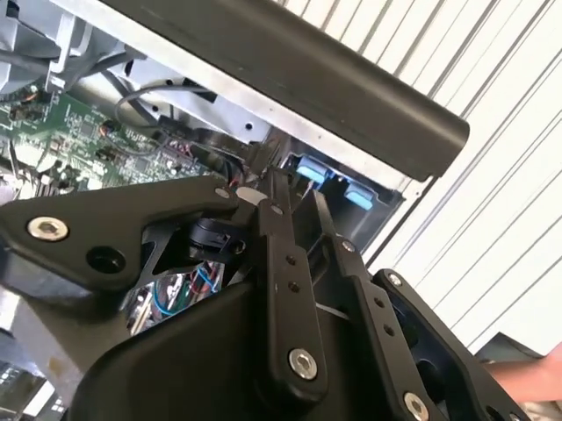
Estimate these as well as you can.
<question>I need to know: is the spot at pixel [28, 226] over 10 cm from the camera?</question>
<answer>No.</answer>
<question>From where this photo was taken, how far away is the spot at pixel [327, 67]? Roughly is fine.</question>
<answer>Approx. 16 cm.</answer>
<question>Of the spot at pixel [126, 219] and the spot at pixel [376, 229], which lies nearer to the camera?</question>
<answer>The spot at pixel [126, 219].</answer>
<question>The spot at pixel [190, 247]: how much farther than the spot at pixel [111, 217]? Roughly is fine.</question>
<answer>Approx. 3 cm.</answer>
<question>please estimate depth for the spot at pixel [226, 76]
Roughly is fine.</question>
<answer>Approx. 17 cm.</answer>
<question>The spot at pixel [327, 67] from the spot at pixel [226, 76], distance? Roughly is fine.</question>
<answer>Approx. 5 cm.</answer>
